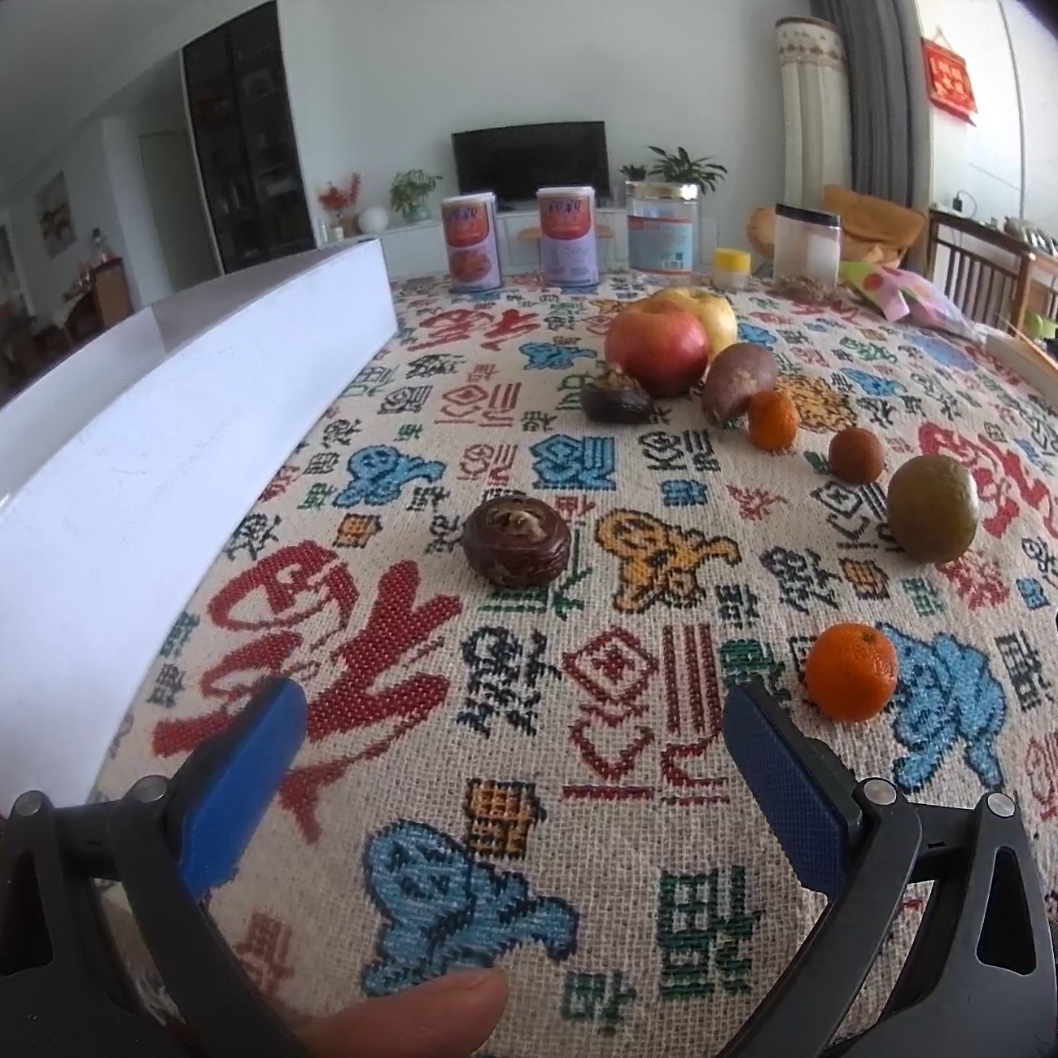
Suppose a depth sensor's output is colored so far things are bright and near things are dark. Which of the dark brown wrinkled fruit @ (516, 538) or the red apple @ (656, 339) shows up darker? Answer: the dark brown wrinkled fruit
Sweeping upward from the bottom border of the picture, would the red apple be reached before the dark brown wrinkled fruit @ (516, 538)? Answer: no
